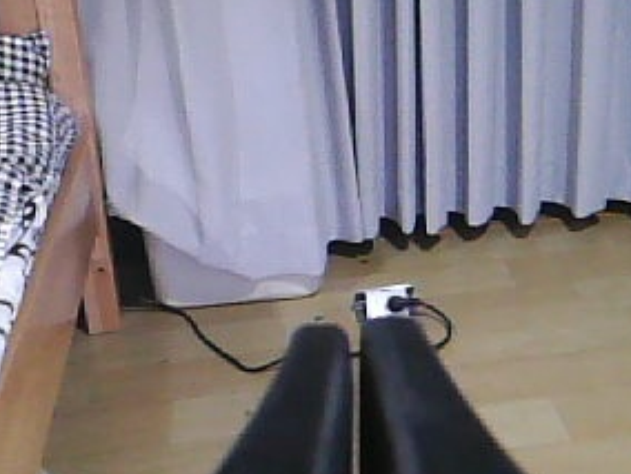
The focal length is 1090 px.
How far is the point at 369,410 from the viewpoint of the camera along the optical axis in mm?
102

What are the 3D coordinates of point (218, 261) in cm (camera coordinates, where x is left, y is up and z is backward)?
(17.9, -4.5, -208.6)

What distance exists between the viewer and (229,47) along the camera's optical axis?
2.023m

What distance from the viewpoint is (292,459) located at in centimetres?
9.1

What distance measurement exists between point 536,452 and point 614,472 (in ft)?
0.388

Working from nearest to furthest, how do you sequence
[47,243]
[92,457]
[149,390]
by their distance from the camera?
[47,243] < [92,457] < [149,390]

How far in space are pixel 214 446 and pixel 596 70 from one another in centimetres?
108.9

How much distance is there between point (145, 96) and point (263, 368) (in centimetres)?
53.5

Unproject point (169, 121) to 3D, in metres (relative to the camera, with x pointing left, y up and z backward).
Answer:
(0.267, 0.212, -2.027)

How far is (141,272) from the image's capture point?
2.201 metres

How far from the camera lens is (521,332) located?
2.021 m

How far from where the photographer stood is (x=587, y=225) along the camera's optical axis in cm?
239.6

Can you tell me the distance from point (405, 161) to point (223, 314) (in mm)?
484

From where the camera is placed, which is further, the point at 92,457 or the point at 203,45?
the point at 203,45

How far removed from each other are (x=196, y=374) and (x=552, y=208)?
93.5 cm

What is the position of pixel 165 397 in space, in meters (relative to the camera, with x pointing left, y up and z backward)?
(0.251, -0.267, -1.913)

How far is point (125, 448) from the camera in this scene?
1.792m

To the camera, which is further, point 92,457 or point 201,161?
point 201,161

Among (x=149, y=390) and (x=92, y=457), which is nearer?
(x=92, y=457)

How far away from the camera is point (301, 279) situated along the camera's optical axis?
7.094ft

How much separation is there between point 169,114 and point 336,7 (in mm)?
391

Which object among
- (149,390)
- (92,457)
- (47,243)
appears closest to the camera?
(47,243)

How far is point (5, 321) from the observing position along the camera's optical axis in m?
1.195
